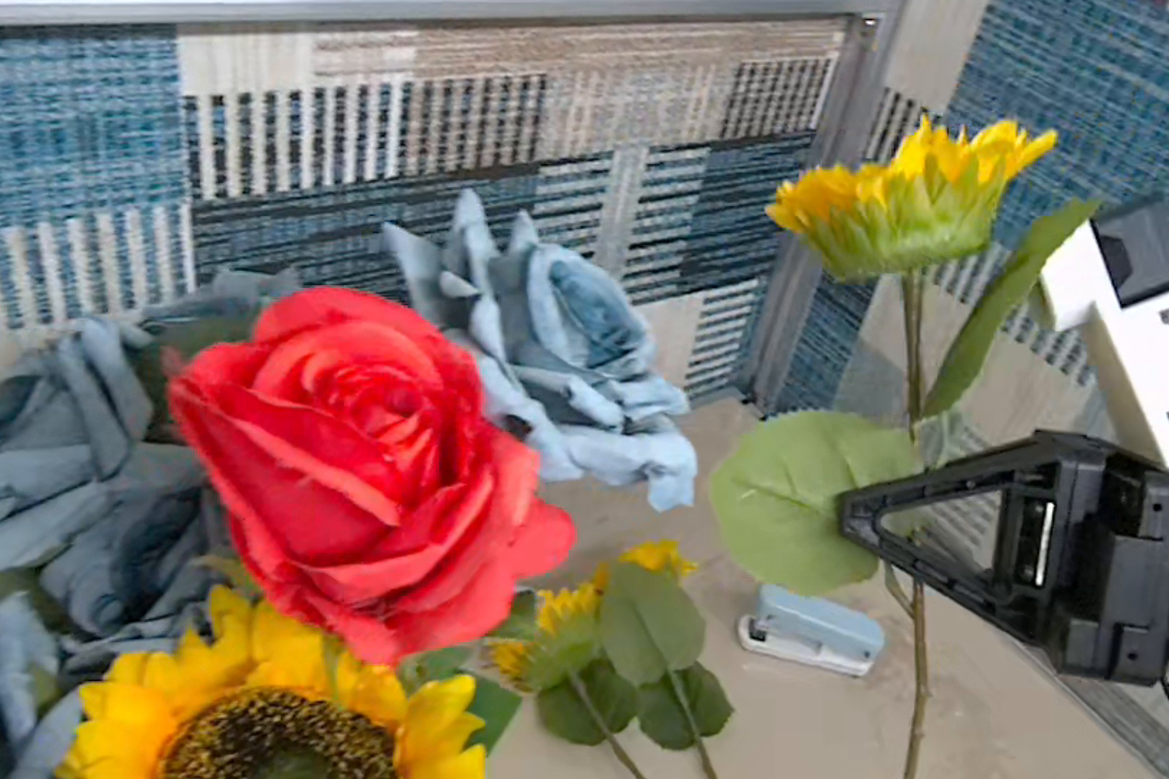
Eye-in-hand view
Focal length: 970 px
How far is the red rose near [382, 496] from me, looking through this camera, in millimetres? It's 189 millimetres away.
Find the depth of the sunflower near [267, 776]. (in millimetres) That's 223 millimetres.
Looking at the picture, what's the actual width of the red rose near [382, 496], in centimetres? It measures about 5.5 centimetres.
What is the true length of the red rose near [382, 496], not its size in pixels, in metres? Roughly 0.078 metres at its longest.
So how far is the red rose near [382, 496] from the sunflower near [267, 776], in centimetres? approx 7.9 centimetres
